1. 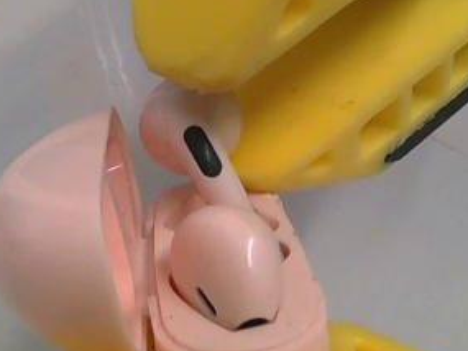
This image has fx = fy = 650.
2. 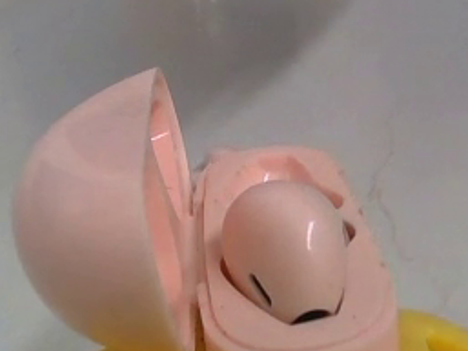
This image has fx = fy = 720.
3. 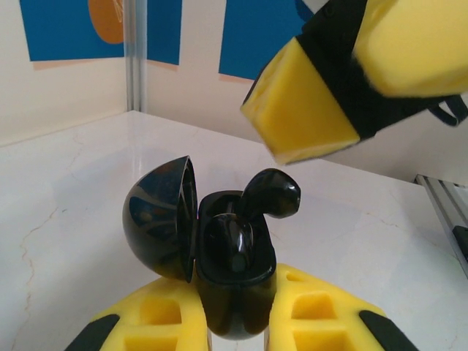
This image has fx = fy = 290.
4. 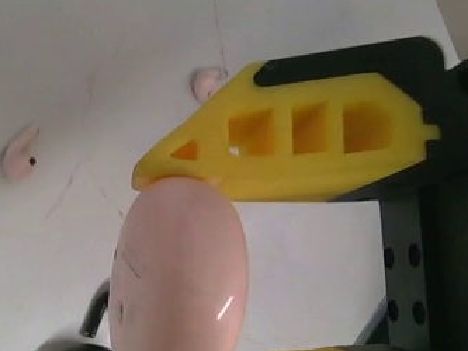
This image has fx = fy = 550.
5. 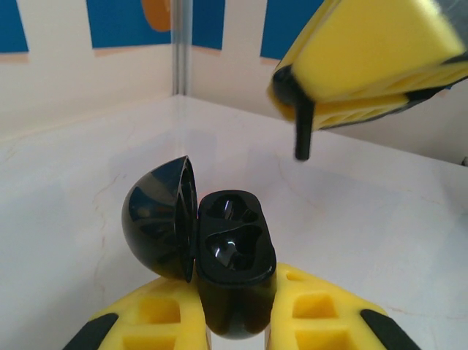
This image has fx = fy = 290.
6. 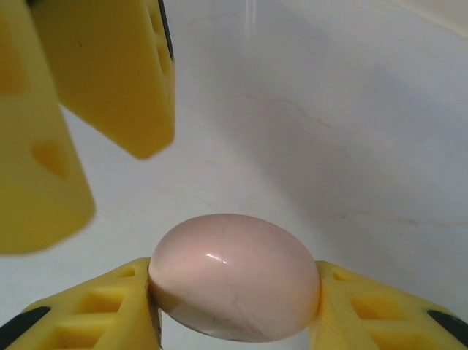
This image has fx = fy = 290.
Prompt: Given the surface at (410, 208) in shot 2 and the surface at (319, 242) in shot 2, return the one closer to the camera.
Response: the surface at (319, 242) in shot 2

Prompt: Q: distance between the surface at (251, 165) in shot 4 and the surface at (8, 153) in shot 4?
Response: 18.5 centimetres

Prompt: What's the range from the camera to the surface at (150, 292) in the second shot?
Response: 6.6 centimetres

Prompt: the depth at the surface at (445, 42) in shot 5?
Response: 7.2 centimetres

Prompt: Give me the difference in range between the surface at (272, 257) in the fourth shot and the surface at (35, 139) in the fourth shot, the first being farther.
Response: 10.3 centimetres

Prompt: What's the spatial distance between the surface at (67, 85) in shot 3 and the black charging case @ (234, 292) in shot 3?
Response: 67.8 centimetres

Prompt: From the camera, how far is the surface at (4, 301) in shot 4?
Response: 25.0 centimetres

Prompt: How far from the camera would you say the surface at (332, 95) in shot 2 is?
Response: 27.4 centimetres

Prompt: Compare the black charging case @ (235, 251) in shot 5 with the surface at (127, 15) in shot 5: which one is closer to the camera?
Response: the black charging case @ (235, 251) in shot 5

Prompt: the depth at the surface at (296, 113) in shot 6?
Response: 34.0 centimetres

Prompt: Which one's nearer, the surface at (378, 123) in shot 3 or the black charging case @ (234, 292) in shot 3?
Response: the black charging case @ (234, 292) in shot 3

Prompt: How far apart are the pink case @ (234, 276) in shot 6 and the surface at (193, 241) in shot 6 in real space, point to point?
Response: 1.4 centimetres

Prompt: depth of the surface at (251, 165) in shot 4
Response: 12.0 centimetres

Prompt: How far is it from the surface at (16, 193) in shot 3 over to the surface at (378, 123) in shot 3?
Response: 42.4 centimetres

